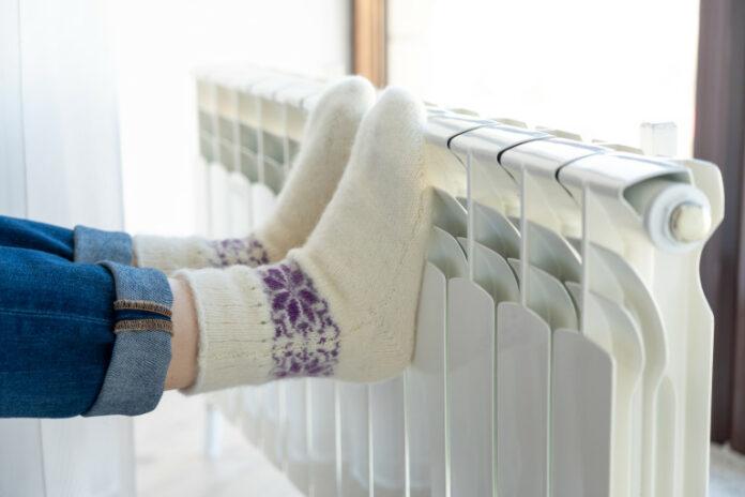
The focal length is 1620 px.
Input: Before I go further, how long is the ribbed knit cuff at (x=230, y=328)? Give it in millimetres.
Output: About 99 millimetres.
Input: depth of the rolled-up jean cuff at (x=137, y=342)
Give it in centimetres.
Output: About 131.2 centimetres.
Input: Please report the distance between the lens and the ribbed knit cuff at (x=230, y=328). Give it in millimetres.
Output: About 1366 millimetres.
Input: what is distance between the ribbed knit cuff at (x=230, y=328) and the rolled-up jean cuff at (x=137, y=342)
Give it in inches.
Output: About 3.5 inches.
